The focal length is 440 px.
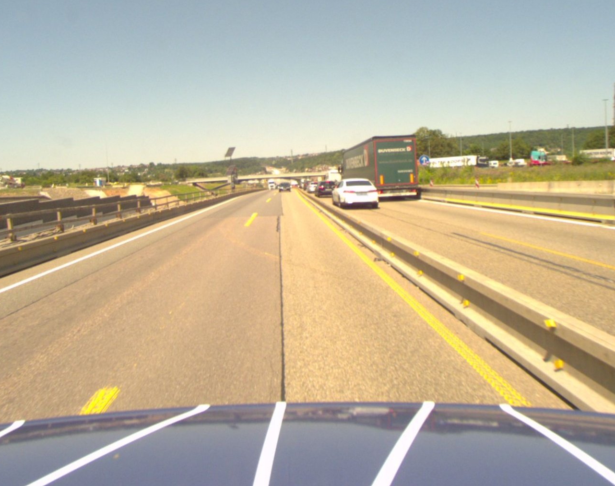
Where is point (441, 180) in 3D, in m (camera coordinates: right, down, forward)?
(16.07, -7.72, 53.84)

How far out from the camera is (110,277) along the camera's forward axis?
7856 mm

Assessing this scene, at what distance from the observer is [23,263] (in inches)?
342

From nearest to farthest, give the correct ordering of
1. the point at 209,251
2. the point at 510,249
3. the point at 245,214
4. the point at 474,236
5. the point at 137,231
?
the point at 510,249, the point at 209,251, the point at 474,236, the point at 137,231, the point at 245,214

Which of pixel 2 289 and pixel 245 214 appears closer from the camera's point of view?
pixel 2 289

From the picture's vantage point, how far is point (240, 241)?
12.0m

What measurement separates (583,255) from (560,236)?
2.69 metres

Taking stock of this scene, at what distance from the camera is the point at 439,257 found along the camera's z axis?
29.8ft

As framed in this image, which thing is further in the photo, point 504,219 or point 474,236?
point 504,219

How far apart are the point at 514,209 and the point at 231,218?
11.5 m

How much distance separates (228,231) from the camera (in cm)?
1434

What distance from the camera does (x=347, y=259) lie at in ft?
29.4

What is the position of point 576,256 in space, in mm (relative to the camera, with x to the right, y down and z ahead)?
(5083, 218, 8782)

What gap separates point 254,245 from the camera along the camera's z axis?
11.1m

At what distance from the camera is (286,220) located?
17692mm

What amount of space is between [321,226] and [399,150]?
12.5 m

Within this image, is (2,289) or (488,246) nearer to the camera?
(2,289)

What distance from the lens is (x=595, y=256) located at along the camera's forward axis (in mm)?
8779

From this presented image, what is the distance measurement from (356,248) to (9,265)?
23.7 feet

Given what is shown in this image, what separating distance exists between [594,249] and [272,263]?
21.7 feet

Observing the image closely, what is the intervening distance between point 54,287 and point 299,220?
431 inches

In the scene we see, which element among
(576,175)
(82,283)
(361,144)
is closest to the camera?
(82,283)

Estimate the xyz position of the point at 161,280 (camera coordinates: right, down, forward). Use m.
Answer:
(-2.54, 0.64, 7.52)
